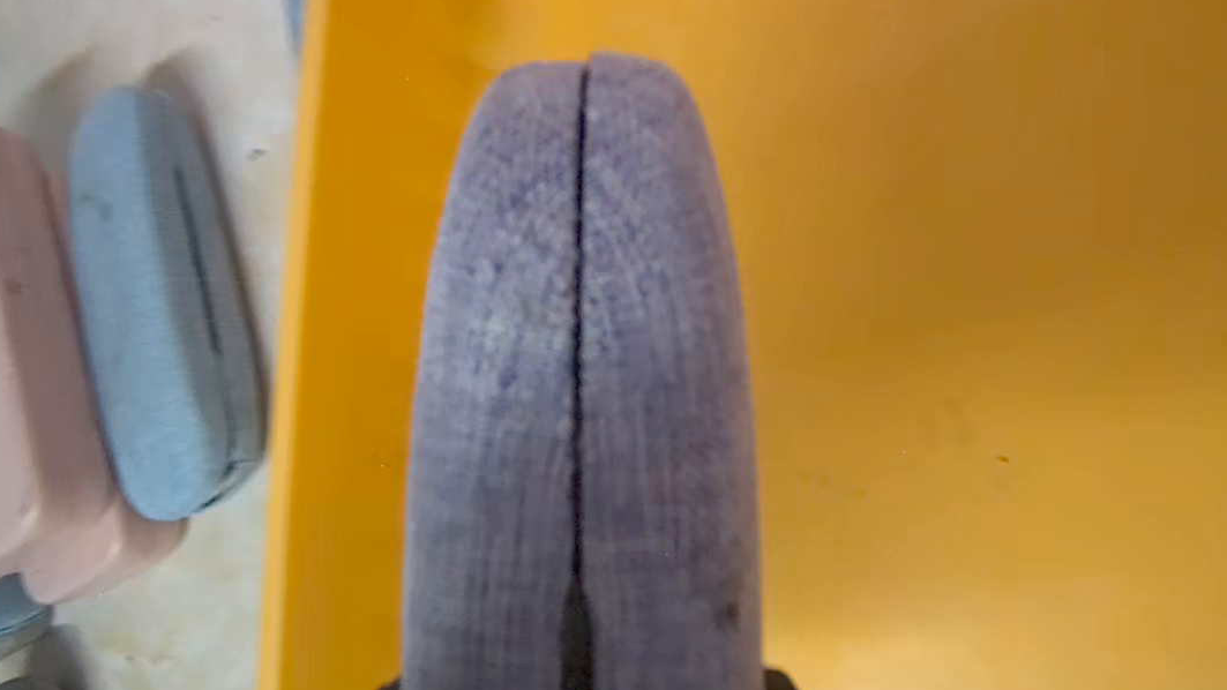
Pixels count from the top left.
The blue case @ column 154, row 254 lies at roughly 283 mm from the camera.
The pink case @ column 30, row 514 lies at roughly 268 mm from the camera.
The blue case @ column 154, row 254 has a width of 61 mm.
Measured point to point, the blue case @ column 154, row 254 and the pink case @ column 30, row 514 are 92 mm apart.
